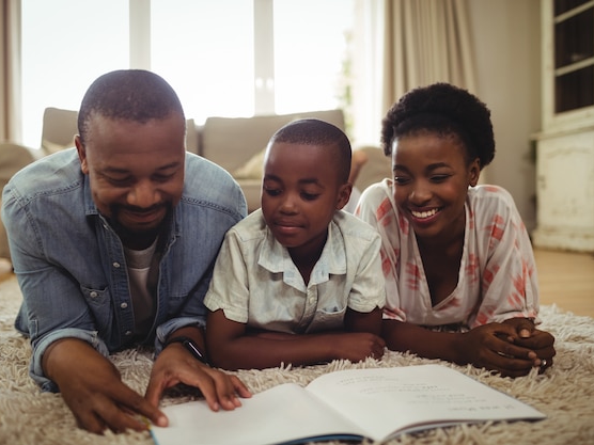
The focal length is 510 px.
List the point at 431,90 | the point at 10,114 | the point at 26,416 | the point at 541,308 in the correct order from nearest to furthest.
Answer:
the point at 26,416, the point at 431,90, the point at 541,308, the point at 10,114

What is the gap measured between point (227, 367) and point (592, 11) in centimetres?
364

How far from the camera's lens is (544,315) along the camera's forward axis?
150cm

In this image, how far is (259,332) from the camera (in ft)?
3.54

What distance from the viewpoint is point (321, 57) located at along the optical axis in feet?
13.9

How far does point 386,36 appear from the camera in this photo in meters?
3.96

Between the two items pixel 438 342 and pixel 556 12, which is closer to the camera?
pixel 438 342

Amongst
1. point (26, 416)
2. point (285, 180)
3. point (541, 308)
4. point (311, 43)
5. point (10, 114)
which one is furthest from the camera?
point (311, 43)

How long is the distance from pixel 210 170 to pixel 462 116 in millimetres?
589

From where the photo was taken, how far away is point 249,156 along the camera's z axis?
3.02 metres

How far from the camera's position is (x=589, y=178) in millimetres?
3398

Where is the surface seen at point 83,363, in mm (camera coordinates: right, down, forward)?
(-337, 223, 790)

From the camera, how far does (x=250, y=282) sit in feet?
3.37

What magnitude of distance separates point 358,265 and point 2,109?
3.47 meters

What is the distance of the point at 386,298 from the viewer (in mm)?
1196

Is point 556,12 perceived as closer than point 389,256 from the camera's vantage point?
No

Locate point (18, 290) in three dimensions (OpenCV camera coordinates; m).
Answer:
(-1.12, 0.28, 2.01)

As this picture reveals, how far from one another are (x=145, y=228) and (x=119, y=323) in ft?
0.84

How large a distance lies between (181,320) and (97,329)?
18 centimetres

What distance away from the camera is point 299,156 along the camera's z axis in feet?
3.29

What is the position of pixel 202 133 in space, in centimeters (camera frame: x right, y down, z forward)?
(-59, -56, 315)

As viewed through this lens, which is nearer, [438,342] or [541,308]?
[438,342]

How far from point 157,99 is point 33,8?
3677 millimetres
